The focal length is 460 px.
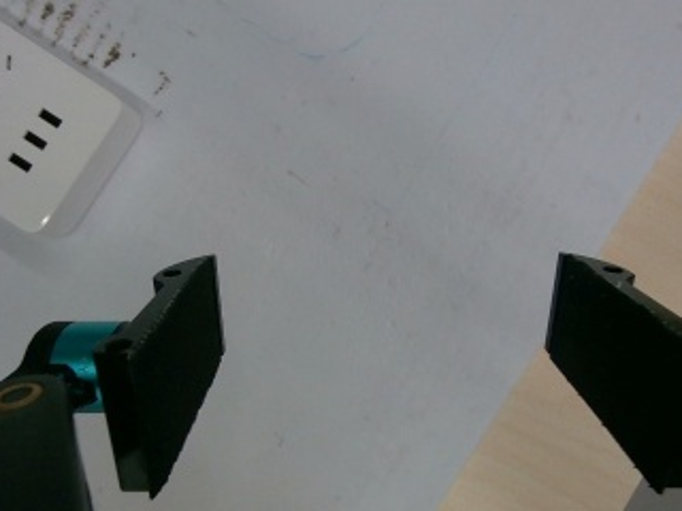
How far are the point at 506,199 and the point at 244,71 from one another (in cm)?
17.5

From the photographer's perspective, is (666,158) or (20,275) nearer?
(20,275)

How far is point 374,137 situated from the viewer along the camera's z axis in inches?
10.91

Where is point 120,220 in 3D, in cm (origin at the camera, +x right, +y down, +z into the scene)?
(-12.9, -2.0, 26.8)

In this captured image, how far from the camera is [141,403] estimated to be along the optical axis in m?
0.07

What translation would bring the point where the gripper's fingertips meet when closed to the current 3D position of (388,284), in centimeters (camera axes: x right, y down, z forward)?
(2.1, 1.1, 16.4)

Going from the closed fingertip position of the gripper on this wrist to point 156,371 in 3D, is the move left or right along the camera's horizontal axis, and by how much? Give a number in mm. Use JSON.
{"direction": "left", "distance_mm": 37}

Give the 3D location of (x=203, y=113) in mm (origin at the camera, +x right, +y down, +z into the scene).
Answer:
(-81, -83, 271)

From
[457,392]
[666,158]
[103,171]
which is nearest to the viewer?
[103,171]

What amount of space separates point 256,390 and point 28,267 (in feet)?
0.49

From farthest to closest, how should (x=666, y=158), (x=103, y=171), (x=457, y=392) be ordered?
(x=666, y=158), (x=457, y=392), (x=103, y=171)

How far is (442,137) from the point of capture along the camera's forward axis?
0.28 m

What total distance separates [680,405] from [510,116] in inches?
9.61

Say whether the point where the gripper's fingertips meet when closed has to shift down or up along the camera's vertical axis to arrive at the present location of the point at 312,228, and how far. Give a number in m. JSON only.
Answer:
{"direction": "up", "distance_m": 0.022}

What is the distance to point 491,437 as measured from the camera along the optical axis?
0.942 ft

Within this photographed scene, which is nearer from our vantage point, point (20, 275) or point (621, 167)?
point (20, 275)

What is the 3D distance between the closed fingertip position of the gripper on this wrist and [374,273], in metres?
0.16

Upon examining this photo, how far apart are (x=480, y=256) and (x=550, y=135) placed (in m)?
0.09

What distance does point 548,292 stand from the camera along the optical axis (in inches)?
11.14

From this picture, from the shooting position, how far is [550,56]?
0.28 m

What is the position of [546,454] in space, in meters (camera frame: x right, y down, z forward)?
(0.129, 0.125, 0.291)

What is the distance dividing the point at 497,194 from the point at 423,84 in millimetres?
81

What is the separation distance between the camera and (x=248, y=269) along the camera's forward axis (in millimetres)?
272

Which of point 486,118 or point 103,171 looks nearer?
point 103,171

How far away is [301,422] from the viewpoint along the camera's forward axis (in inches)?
10.76

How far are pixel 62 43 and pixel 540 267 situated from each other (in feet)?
1.03

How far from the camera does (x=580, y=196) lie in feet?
0.93
